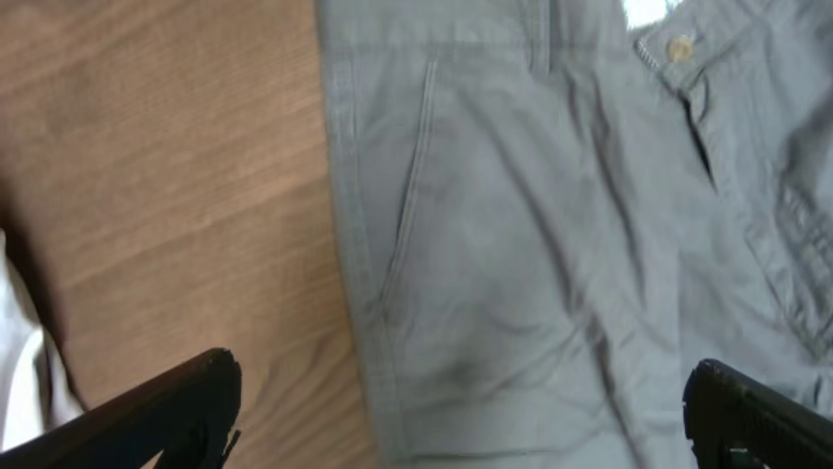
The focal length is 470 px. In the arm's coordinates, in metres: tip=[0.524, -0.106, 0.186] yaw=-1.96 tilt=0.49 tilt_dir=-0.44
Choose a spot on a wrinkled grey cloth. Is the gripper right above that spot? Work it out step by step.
Wrinkled grey cloth: pixel (624, 214)
Going straight down, the gripper lands at: (455, 274)
Offset right in the image ≈ 0.102 m
Offset up in the image ≈ 0.038 m
Image right, in the arm's axes = (cos(yaw), sin(yaw)) = (cos(-1.96), sin(-1.96)) = (-0.379, -0.925)
Image up, in the arm's axes = (-sin(yaw), cos(yaw)) = (0.925, -0.379)
Move = offset right * image right + offset up * image up = 0.102 * (-0.379, -0.925) + 0.038 * (0.925, -0.379) = (-0.004, -0.109) m
Target = tip + move = (0.524, -0.106) + (-0.004, -0.109) = (0.520, -0.215) m
Length of the move = sqrt((-0.004)^2 + (-0.109)^2) = 0.109 m
Lined up (within 0.02 m)? 0.109 >= 0.02, so no
